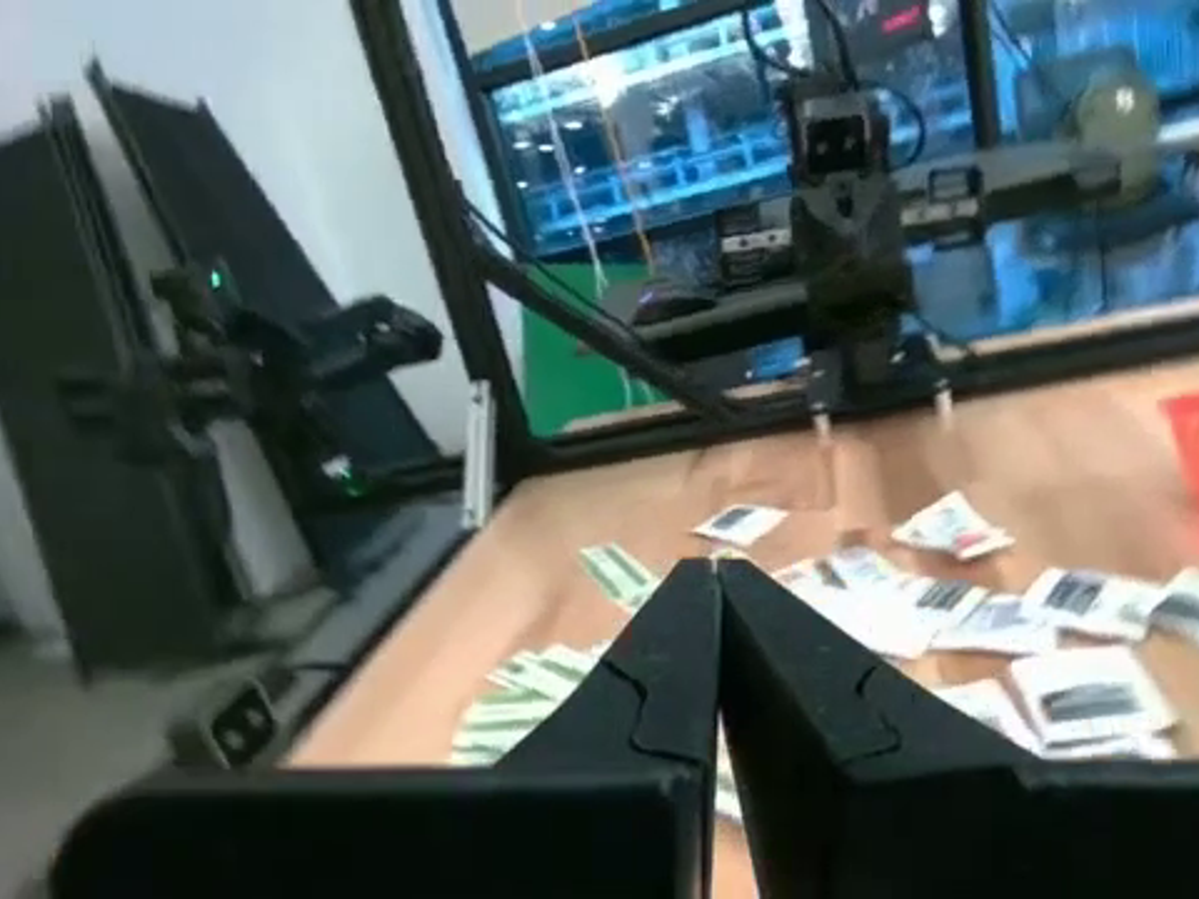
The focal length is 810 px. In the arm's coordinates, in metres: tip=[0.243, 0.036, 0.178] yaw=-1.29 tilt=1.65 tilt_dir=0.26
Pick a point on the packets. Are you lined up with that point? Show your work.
Packets: pixel (1037, 603)
Going straight down, the gripper lands: below the picture
Gap right in the picture ≈ 0.143 m
Gap up in the picture ≈ 0.272 m
Picture right, in the arm's axes = (cos(yaw), sin(yaw)) = (cos(-1.29), sin(-1.29)) = (0.277, -0.961)
Picture up, in the arm's axes = (-sin(yaw), cos(yaw)) = (0.961, 0.277)
Move = gap right × picture right + gap up × picture up = 0.143 × (0.277, -0.961) + 0.272 × (0.961, 0.277) = (0.301, -0.062) m
New position = tip + move = (0.243, 0.036) + (0.301, -0.062) = (0.544, -0.026) m
Length of the move = √(0.301² + (-0.062)²) = 0.307 m
Lined up (within 0.02 m)? 0.307 ≥ 0.02, so no
